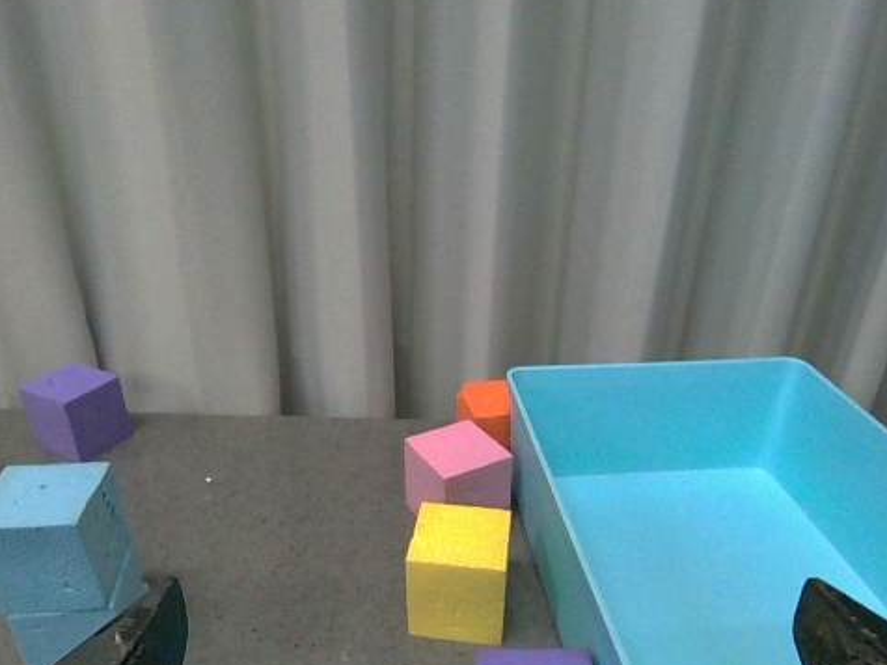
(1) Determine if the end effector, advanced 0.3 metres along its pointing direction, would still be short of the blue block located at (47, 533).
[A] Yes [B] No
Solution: [B]
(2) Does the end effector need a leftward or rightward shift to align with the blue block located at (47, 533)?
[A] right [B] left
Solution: [B]
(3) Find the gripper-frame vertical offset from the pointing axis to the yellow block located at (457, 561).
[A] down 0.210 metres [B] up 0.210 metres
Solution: [A]
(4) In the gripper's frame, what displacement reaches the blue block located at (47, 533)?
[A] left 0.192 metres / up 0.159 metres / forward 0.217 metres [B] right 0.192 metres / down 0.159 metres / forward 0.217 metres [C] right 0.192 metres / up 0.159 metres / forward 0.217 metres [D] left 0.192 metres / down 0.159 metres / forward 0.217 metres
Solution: [D]
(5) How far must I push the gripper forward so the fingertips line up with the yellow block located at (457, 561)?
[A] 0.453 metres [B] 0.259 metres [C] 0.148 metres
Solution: [B]
